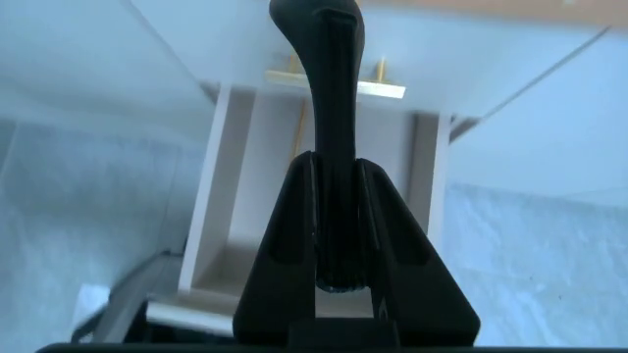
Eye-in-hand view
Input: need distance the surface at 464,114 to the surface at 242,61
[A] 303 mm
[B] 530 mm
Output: A
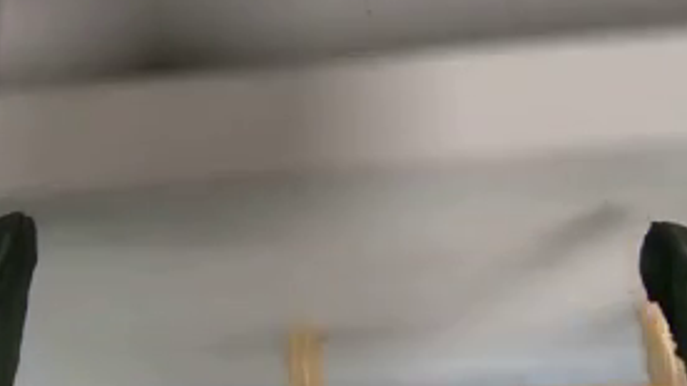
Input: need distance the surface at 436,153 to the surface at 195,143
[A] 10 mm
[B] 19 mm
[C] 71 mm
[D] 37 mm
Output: D
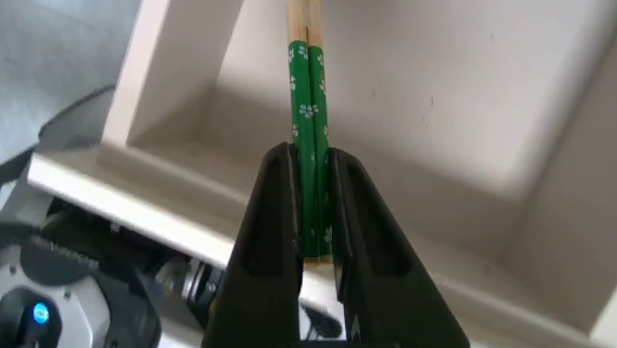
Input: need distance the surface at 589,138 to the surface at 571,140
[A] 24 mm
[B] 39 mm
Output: A
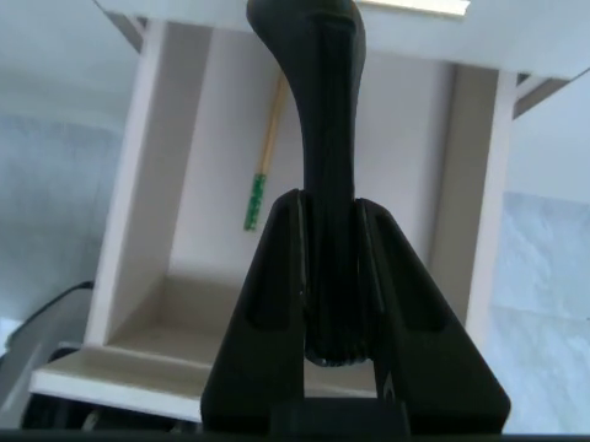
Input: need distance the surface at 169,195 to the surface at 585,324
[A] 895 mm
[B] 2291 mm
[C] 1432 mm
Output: A
